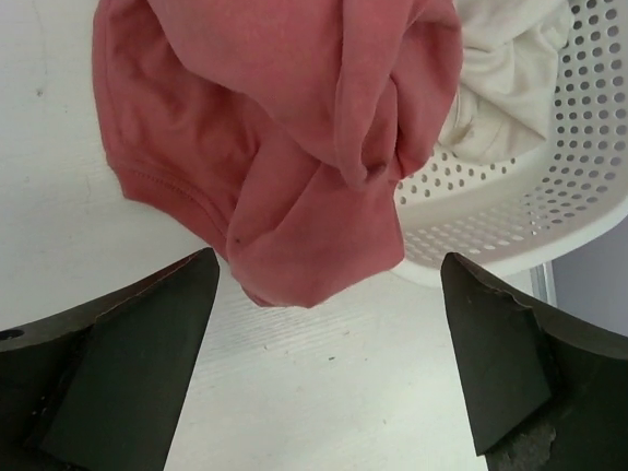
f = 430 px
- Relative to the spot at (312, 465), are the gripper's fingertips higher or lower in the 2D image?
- higher
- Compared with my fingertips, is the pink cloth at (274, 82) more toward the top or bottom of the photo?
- top
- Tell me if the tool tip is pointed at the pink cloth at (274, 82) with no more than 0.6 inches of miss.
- no
